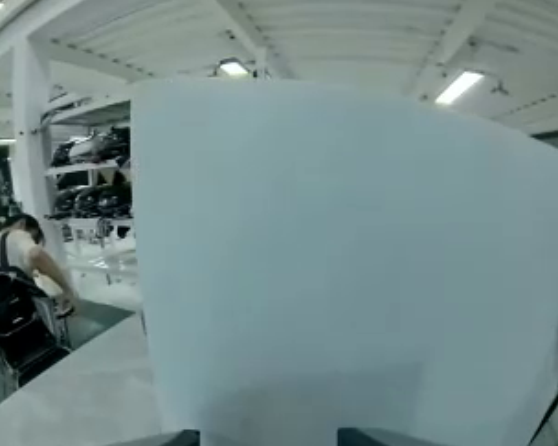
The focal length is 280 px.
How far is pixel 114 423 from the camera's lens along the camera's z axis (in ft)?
0.888

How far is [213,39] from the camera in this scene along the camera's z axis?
307.7cm

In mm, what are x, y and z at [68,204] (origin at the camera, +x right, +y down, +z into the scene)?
(-1779, -242, 2071)

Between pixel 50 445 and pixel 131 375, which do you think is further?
pixel 131 375

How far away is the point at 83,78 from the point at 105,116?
81.34 inches

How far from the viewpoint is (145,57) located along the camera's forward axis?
11.156ft

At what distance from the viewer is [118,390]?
33.3 centimetres

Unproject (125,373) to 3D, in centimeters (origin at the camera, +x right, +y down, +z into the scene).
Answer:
(-25.7, 23.8, 37.2)

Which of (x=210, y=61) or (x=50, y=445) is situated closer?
(x=50, y=445)

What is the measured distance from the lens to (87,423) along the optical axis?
0.263m

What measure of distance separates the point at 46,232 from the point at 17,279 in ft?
4.964

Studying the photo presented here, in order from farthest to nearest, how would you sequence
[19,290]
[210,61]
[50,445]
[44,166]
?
[210,61] → [44,166] → [19,290] → [50,445]

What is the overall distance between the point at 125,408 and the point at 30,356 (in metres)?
1.067

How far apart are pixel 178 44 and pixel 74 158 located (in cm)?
207.1

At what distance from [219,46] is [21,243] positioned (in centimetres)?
323.8

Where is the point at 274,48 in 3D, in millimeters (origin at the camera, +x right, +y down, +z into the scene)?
(-42, -2192, 3368)

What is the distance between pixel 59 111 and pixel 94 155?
598mm

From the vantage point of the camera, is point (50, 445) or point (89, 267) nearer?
point (50, 445)

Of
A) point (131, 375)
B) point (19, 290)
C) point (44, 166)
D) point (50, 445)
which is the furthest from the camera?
point (44, 166)

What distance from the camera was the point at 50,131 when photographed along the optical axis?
2.051 meters

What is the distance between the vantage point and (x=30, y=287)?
3.128 feet

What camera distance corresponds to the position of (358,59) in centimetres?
350.5

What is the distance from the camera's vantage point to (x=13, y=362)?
2.596 feet
